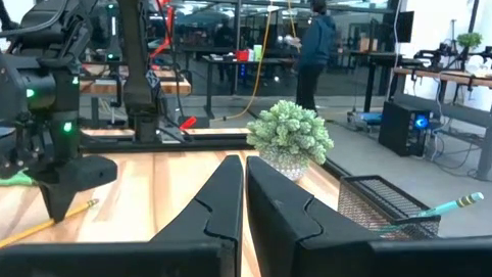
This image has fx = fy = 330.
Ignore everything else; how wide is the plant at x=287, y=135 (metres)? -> 0.132 metres
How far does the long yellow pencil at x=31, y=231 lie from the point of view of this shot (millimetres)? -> 430 millimetres
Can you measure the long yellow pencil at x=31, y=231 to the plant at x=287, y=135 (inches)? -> 15.8 inches
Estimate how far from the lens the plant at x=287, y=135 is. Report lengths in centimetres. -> 56.4 centimetres
